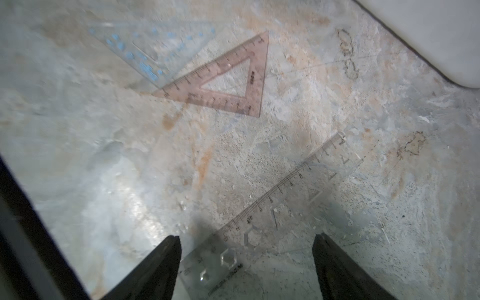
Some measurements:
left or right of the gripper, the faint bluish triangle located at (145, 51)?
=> left
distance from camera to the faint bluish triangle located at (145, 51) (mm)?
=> 144
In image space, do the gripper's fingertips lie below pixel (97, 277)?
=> no
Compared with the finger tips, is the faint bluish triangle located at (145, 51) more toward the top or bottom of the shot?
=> top
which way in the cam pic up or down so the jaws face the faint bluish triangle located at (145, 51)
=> up
